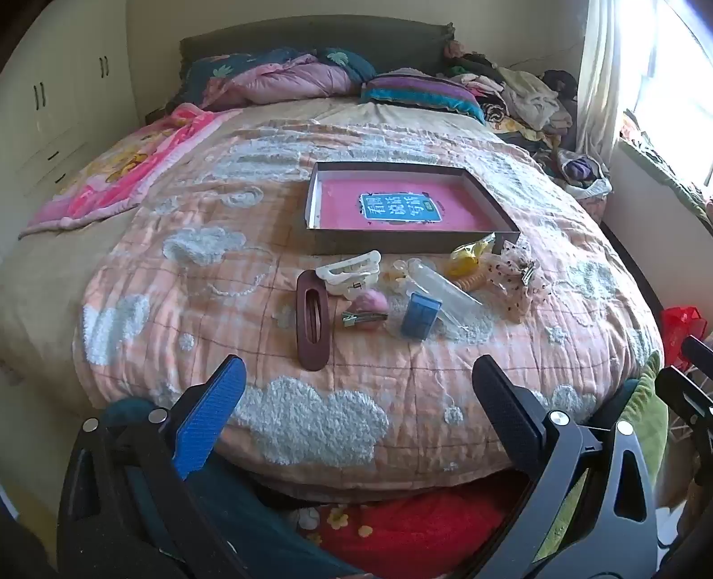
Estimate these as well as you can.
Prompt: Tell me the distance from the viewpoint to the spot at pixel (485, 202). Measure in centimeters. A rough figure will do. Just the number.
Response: 44

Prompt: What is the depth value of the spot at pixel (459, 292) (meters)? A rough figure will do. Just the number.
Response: 0.29

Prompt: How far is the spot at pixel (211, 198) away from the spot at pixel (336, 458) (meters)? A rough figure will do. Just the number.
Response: 0.46

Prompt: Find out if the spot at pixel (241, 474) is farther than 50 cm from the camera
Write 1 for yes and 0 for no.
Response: 0

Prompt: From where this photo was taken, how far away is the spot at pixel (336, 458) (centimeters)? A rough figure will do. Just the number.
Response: 23

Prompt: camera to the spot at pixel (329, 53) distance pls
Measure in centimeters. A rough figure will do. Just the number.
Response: 103

